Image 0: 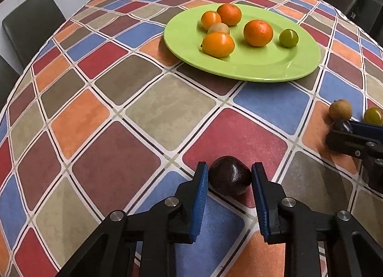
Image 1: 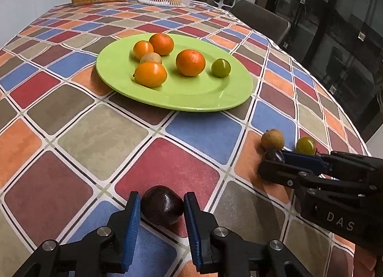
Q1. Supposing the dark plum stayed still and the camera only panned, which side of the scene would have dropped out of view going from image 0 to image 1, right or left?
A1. left

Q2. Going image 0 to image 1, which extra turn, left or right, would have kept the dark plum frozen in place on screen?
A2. left

